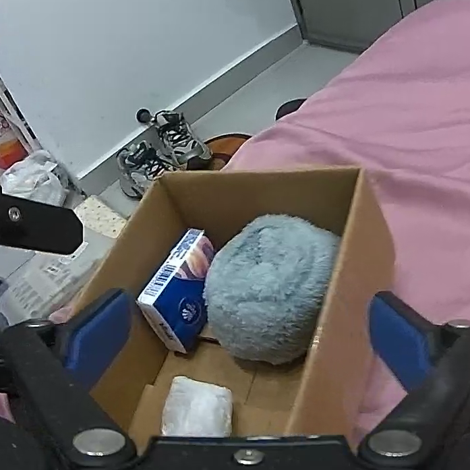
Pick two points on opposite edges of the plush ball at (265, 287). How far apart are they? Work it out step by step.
Physical span: about 9.3 cm
Opposite edges: (244, 358), (287, 215)
Span in pixels = sqrt((287 - 244)^2 + (358 - 215)^2) = 149 px
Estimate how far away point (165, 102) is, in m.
1.50
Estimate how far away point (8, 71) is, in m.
1.27
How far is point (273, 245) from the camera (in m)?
0.30
